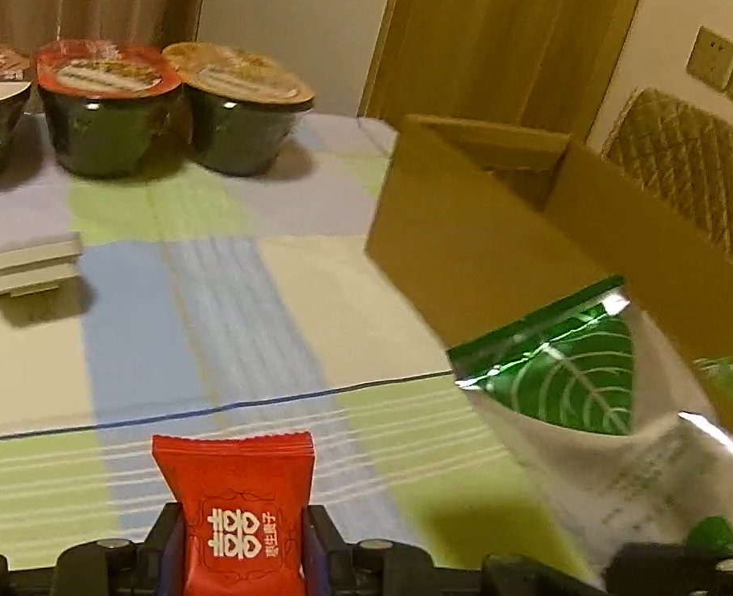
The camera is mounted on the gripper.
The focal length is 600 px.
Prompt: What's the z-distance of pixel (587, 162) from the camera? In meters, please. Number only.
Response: 0.543

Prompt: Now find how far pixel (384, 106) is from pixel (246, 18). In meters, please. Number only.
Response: 0.484

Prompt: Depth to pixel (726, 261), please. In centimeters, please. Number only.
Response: 43.4

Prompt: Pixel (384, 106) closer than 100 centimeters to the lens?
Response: yes

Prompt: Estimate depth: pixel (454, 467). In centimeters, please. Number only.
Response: 34.7

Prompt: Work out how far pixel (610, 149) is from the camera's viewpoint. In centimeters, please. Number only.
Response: 95.2

